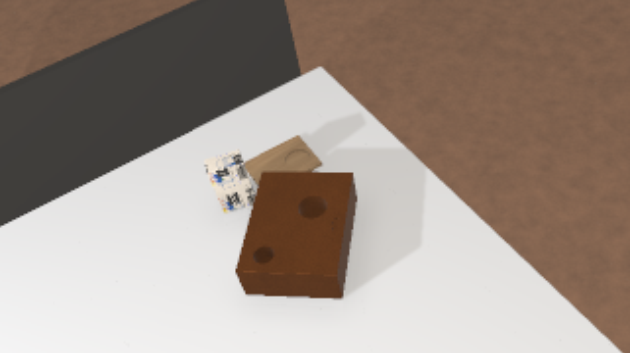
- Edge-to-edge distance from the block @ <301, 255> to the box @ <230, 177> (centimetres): 1.9 cm
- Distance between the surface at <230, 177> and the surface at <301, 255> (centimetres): 19.6 cm
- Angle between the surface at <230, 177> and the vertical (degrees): 1°
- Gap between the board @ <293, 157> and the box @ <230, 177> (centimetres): 1.1 cm
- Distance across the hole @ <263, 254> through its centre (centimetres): 3.2 cm
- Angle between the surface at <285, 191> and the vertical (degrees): 90°
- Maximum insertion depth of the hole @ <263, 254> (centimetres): 2.8 cm
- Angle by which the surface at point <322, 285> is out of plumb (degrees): 1°
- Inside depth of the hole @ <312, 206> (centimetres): 2.9 cm
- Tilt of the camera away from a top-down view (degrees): 43°
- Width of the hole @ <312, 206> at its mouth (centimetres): 4.6 cm
